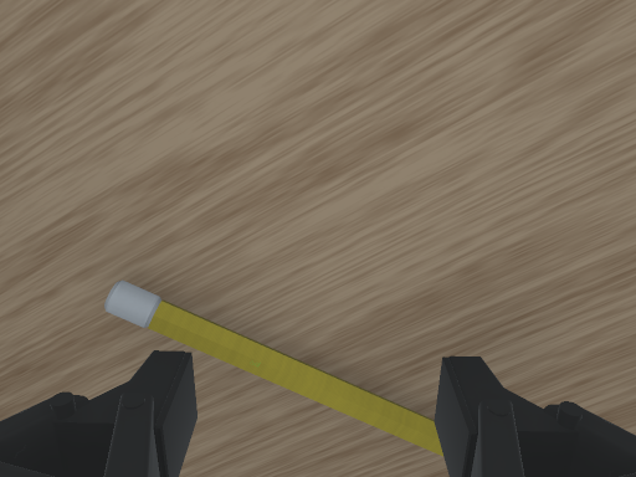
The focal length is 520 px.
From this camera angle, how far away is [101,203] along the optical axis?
0.14m

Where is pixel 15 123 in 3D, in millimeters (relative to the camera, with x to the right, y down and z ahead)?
(-76, -29, 130)

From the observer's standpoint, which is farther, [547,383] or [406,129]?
[547,383]

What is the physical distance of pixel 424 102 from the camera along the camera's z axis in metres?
0.12

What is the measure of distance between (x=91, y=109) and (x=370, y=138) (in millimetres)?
69

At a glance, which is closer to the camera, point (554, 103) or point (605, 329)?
point (554, 103)

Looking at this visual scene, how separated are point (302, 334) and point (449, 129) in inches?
2.76

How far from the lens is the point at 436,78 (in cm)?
12.0

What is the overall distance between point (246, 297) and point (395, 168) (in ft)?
0.18

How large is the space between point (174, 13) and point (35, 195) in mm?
62

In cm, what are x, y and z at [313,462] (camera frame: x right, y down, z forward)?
(-0.1, 7.4, 17.1)

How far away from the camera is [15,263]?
14.6cm

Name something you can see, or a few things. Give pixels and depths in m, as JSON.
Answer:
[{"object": "pencil", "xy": [270, 364], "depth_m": 0.145}]

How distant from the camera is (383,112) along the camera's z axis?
0.12m

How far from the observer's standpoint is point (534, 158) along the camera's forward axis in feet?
0.42

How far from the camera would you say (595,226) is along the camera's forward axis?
0.436 feet

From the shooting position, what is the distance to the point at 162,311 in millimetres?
142
